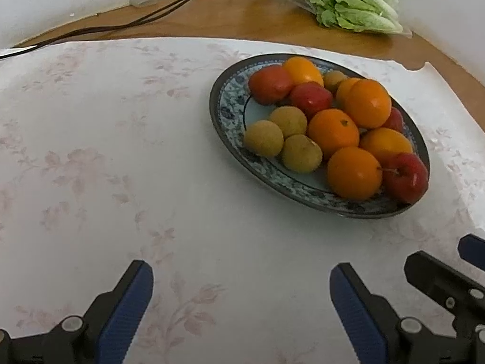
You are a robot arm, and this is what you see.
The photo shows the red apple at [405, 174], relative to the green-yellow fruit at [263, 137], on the right.
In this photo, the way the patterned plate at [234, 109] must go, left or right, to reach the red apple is right.
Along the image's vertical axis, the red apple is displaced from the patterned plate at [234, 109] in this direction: down.
